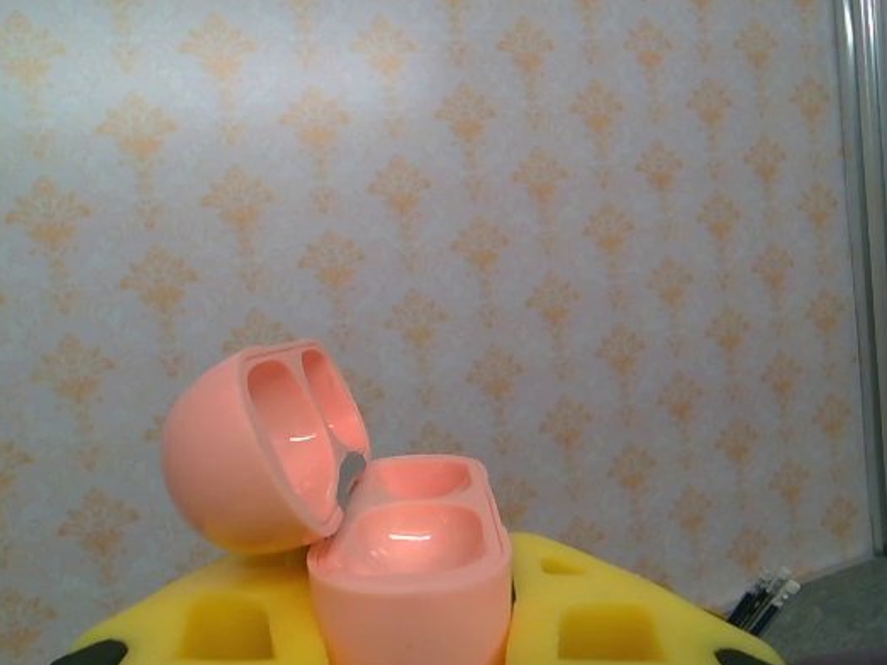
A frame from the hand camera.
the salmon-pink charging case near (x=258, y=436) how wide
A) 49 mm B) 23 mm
B) 23 mm
